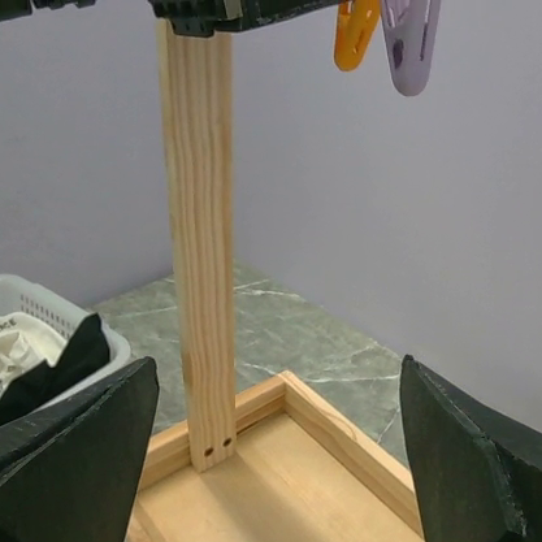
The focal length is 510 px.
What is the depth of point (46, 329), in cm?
59.6
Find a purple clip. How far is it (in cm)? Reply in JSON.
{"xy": [408, 29], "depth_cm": 21.4}
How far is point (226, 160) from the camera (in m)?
0.37
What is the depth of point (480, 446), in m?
0.09
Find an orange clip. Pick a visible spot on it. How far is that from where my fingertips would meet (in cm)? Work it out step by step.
Where the fingertips would meet: at (274, 372), depth ≈ 14.9 cm
Orange clip: at (356, 26), depth ≈ 25.3 cm
Ahead = object depth − fingertip depth = 25.3 − 14.9 = 10.4 cm
Right of the fingertips ≈ 3.7 cm
Down from the fingertips ≈ -15.9 cm
Distance = √(ahead² + right² + down²) = √(10.4² + 3.7² + (-15.9)²) = 19.4 cm
